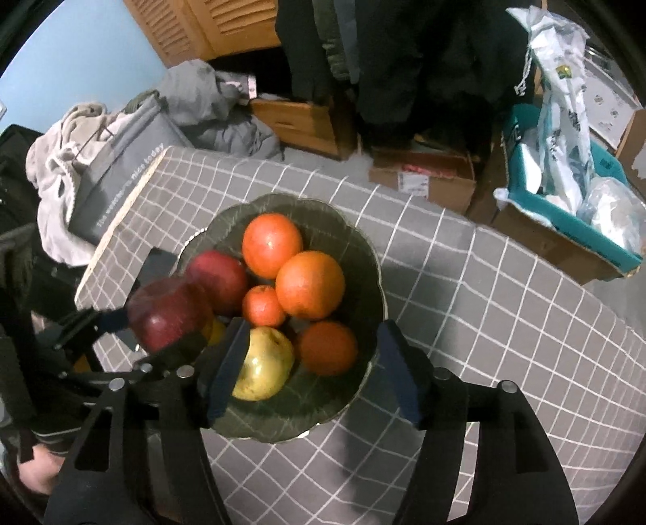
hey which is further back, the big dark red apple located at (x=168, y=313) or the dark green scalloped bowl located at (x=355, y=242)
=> dark green scalloped bowl
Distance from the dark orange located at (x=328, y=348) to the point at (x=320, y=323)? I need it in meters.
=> 0.025
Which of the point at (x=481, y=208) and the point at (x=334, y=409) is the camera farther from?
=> point at (x=481, y=208)
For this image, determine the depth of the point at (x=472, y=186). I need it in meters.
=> 0.477
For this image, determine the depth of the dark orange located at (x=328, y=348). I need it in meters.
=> 0.193
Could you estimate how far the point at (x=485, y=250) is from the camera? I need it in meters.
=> 0.203
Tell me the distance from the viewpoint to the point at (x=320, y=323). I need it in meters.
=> 0.211
